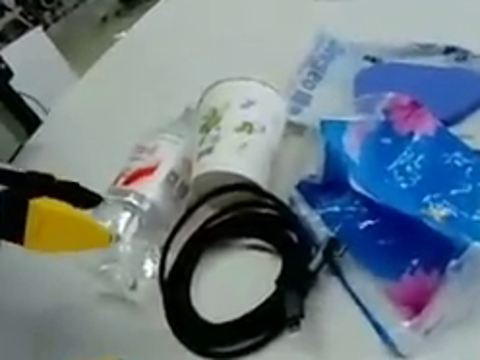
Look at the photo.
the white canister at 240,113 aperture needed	6 cm.
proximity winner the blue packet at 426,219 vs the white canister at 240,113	The blue packet.
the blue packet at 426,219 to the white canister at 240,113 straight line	15 cm.
